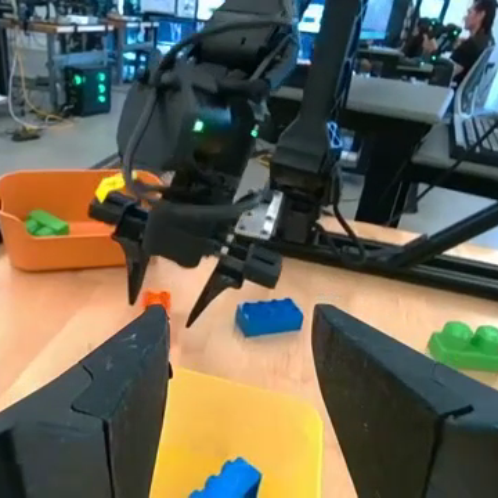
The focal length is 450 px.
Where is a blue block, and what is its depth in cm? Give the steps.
Location: (267, 317)
Opposite edges: (237, 321), (300, 312)
Span in the image = √((300 - 237)² + (321 - 312)²) = 64 px
Real span ≈ 6.8 cm
Distance = focal length × real span / span in the image = 450 × 6.8 / 64 = 47.8 cm
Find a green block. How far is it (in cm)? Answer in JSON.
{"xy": [464, 350], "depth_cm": 43.8}
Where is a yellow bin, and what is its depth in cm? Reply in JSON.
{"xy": [230, 421], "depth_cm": 31.8}
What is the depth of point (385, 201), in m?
0.97
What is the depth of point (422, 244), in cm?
56.5
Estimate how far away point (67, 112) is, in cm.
479.9
